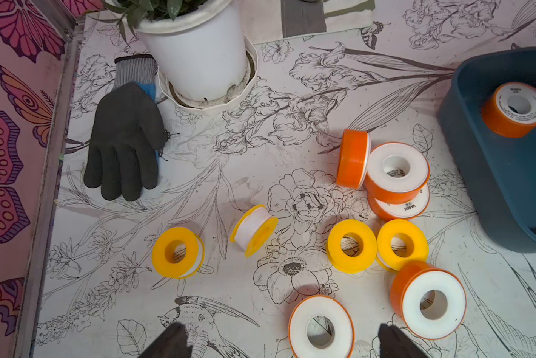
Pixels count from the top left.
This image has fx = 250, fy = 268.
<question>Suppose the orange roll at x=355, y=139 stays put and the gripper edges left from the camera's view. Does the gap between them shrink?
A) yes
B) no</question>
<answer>B</answer>
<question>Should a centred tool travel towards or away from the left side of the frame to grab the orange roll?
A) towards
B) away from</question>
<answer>B</answer>
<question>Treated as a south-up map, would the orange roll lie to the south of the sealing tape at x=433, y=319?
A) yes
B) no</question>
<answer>A</answer>
